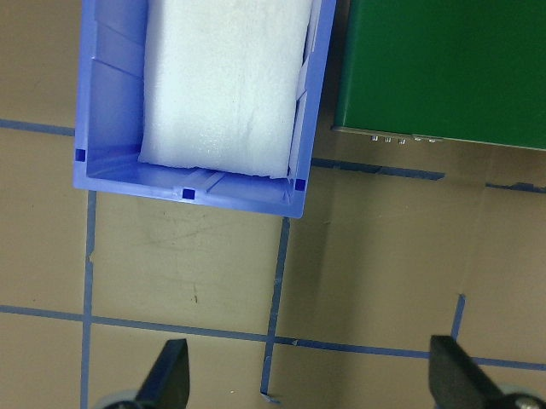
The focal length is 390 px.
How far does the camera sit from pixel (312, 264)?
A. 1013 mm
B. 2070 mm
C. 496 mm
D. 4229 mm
C. 496 mm
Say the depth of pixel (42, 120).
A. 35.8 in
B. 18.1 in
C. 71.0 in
B. 18.1 in
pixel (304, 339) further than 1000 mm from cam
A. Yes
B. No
B. No
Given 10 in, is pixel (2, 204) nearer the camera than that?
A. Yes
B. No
B. No
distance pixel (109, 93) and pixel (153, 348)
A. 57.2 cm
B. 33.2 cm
B. 33.2 cm
